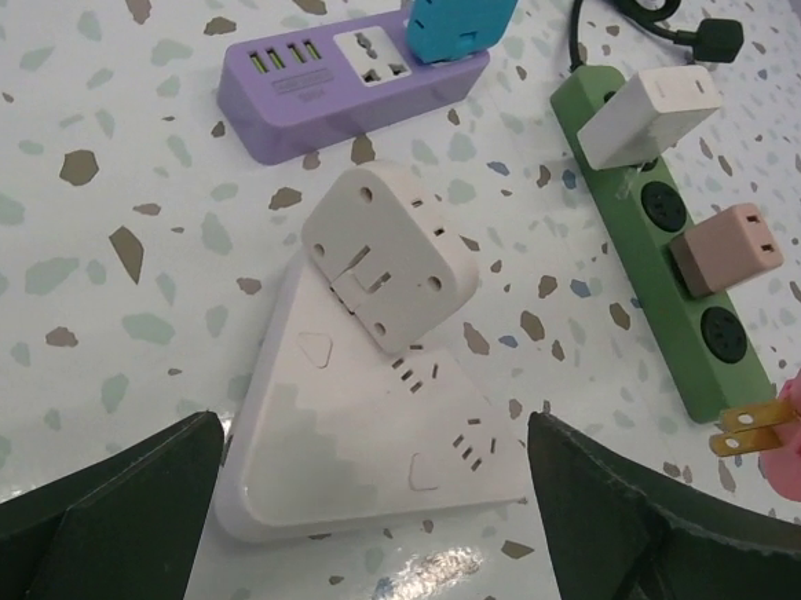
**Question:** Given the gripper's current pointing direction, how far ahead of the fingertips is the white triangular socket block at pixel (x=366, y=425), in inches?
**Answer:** Around 1.2 inches

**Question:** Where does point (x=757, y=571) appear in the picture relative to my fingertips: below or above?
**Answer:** Below

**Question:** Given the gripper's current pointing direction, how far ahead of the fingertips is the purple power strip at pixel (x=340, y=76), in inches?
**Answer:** Around 7.8 inches

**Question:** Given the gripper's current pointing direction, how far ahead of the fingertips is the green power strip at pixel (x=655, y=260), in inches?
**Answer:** Around 6.9 inches

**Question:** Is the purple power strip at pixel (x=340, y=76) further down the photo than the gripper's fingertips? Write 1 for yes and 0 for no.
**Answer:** 0

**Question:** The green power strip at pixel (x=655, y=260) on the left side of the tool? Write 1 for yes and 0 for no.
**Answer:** 0

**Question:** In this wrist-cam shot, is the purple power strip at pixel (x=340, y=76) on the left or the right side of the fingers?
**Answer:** Left

